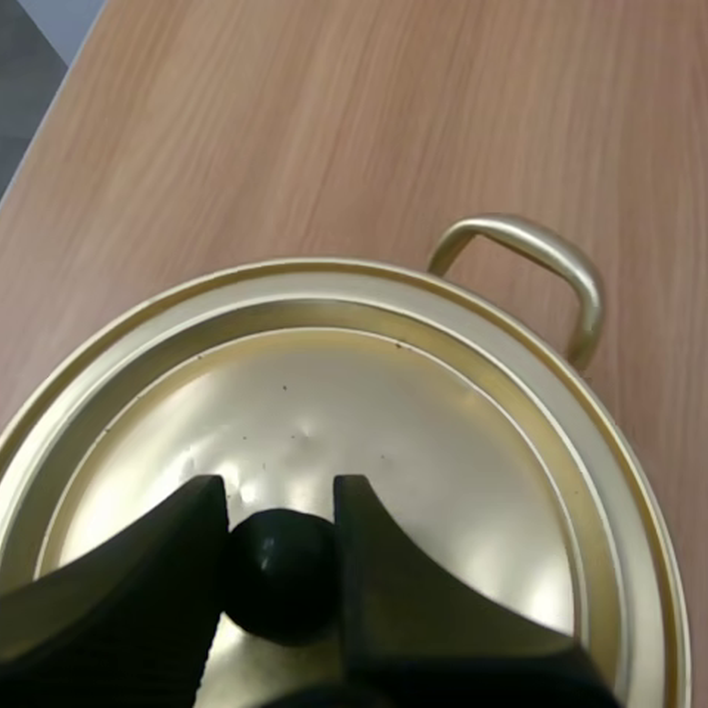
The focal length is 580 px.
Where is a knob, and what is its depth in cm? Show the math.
Position in the image: (280, 573)
Endpoints: (281, 509), (281, 643)
Size in pixels = 643 - 509 = 134 px
Real size: about 2.6 cm
Depth = focal length * real size / size in pixels = 580 * 2.6 / 134 = 11.3 cm
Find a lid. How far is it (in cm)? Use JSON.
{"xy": [347, 428], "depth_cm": 15.8}
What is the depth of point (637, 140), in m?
0.259
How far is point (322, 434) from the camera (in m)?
0.159
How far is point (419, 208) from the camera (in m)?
0.262
